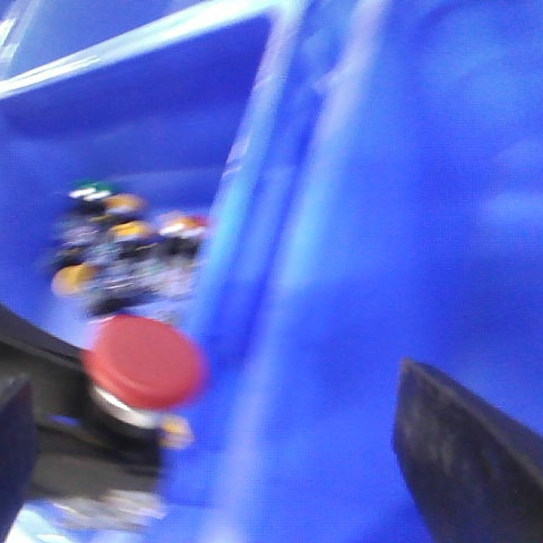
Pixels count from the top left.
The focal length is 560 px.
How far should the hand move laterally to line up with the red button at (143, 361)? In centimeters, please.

2.2 cm left

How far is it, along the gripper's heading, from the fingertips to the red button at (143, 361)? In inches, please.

2.1 in

